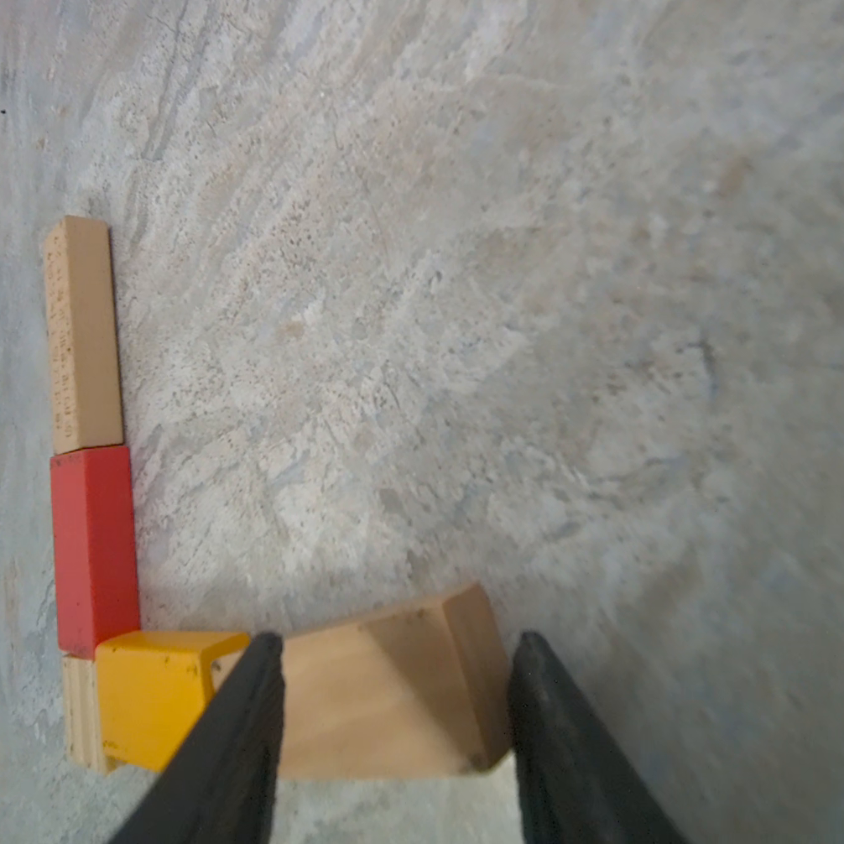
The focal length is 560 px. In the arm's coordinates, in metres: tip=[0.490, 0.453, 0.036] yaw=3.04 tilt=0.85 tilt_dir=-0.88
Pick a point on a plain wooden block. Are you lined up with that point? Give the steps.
Plain wooden block: pixel (382, 702)
Where the gripper would land, going straight down: (409, 663)
Offset right in the picture: about -0.005 m
Offset up in the picture: about -0.008 m
Picture right, in the arm's axes = (cos(yaw), sin(yaw)) = (cos(3.04), sin(3.04)) = (-0.995, 0.101)
Picture up, in the arm's axes = (-sin(yaw), cos(yaw)) = (-0.101, -0.995)
Move = offset right * picture right + offset up * picture up = -0.005 * (-0.995, 0.101) + (-0.008) * (-0.101, -0.995) = (0.006, 0.007) m
Goal = tip + move = (0.490, 0.453) + (0.006, 0.007) = (0.496, 0.460) m
Distance to move = sqrt(0.006^2 + 0.007^2) = 0.009 m
Lined up (within 0.02 m)? 0.009 < 0.02, so yes
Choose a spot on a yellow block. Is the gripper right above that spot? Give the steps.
Yellow block: pixel (151, 698)
Where the gripper would land, going straight down: (409, 663)
Offset right in the picture: about -0.086 m
Offset up in the picture: about -0.032 m
Picture right, in the arm's axes = (cos(yaw), sin(yaw)) = (cos(3.04), sin(3.04)) = (-0.995, 0.101)
Picture up, in the arm's axes = (-sin(yaw), cos(yaw)) = (-0.101, -0.995)
Move = offset right * picture right + offset up * picture up = -0.086 * (-0.995, 0.101) + (-0.032) * (-0.101, -0.995) = (0.089, 0.023) m
Goal = tip + move = (0.490, 0.453) + (0.089, 0.023) = (0.579, 0.476) m
Distance to move = sqrt(0.089^2 + 0.023^2) = 0.092 m
Lined up (within 0.02 m)? 0.092 >= 0.02, so no
